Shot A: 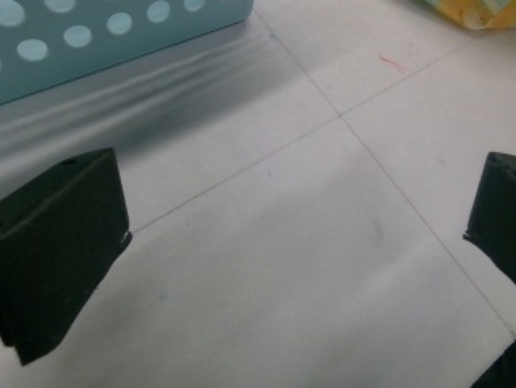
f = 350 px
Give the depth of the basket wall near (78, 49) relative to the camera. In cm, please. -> 13.0
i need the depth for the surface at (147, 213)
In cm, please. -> 12.8
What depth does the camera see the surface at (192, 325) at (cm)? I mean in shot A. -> 11.6
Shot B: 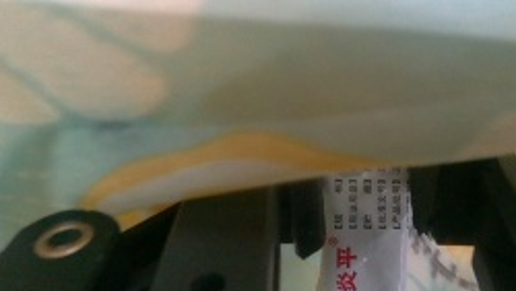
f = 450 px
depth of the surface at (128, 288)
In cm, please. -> 7.0
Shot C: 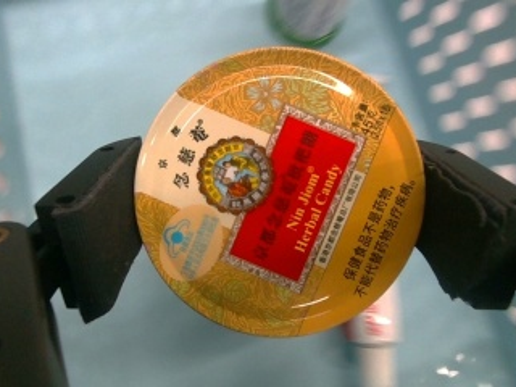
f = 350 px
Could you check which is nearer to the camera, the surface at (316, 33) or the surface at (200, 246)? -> surface at (200, 246)
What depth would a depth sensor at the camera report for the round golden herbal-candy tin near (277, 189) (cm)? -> 7.7
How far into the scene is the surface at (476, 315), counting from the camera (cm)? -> 16.8
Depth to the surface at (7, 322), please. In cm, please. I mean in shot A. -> 5.7
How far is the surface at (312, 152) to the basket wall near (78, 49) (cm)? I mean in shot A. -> 9.5
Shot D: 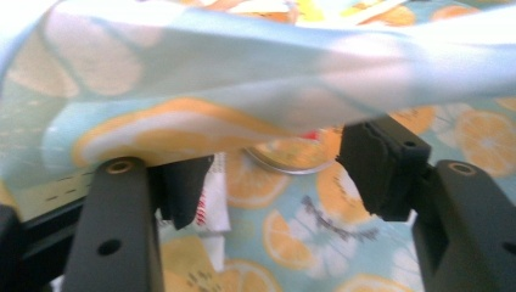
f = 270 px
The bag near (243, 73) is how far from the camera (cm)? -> 7.0
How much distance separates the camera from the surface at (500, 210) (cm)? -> 5.8
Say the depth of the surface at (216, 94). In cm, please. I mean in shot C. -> 7.6
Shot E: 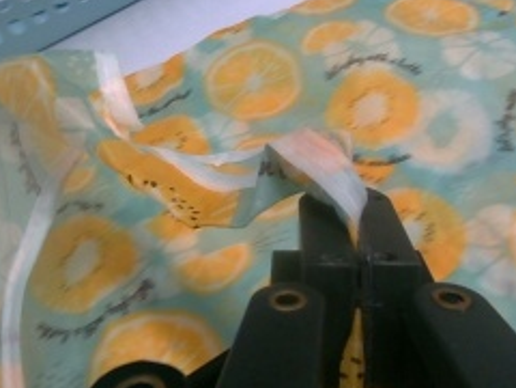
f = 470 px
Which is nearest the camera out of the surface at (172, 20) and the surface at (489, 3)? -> surface at (489, 3)
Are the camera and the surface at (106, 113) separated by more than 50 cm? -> no
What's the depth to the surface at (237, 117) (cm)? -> 24.8
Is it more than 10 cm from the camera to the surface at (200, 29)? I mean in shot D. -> no
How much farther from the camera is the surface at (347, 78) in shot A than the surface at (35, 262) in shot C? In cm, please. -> 9.9
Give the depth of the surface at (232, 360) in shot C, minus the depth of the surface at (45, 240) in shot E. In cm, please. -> -6.9
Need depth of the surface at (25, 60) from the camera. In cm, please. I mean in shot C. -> 16.2
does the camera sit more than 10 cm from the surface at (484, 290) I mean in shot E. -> yes
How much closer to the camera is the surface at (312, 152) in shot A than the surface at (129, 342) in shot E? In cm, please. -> 4.5
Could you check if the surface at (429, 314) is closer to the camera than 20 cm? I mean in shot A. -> yes
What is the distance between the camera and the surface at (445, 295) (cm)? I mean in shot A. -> 12.7
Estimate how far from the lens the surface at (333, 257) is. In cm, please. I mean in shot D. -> 14.7
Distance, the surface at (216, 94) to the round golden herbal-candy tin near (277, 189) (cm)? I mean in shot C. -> 2.5
